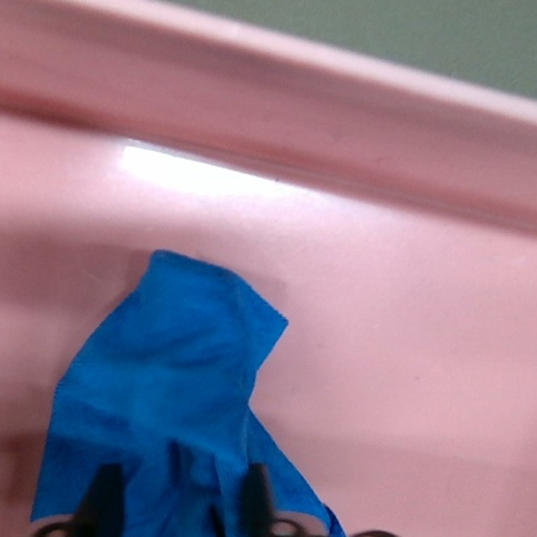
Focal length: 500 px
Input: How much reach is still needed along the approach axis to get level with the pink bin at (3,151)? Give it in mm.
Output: around 26 millimeters
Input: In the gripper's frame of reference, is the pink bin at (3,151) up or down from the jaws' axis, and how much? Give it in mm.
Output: up 113 millimeters
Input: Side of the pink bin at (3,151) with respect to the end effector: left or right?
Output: left
